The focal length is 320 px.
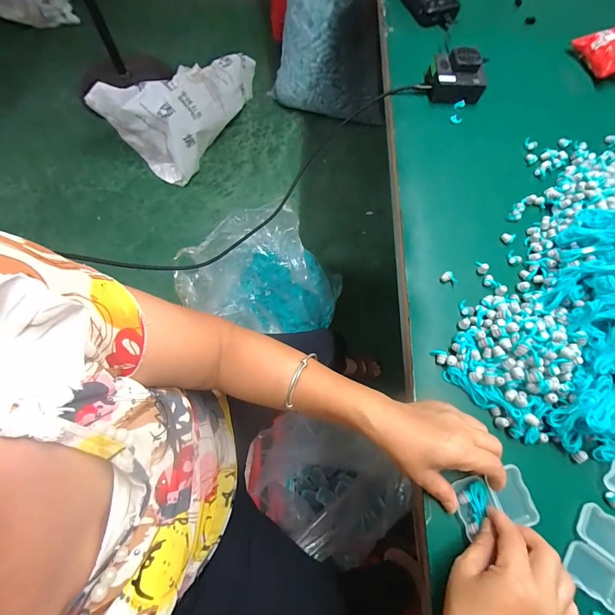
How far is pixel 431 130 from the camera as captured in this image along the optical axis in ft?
1.683

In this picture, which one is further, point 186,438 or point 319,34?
point 319,34

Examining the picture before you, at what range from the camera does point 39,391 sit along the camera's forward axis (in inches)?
7.19

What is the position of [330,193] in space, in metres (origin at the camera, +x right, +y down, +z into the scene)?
(0.094, -0.477, 1.344)

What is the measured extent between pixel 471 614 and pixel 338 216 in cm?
121.0

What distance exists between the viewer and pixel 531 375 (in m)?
0.339

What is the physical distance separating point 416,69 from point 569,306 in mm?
588

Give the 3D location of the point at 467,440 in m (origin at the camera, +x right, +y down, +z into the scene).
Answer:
(0.149, 0.124, 0.299)

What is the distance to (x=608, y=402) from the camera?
0.322m

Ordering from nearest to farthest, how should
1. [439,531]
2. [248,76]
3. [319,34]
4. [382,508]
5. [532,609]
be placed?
[532,609], [439,531], [382,508], [319,34], [248,76]

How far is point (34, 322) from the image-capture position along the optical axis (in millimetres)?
180

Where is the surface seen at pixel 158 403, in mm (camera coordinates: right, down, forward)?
(-132, 84, 284)

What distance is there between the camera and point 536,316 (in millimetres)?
369

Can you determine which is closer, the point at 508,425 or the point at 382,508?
the point at 508,425

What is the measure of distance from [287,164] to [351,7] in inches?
21.91

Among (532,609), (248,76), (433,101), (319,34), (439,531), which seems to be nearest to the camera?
(532,609)

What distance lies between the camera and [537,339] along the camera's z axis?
347mm

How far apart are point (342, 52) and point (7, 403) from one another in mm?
1425

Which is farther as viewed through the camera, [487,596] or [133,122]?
[133,122]

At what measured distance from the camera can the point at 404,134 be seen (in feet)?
1.650

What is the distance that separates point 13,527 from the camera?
0.162 m

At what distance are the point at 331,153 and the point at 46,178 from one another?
48.96 inches

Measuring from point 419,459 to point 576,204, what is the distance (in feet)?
1.330
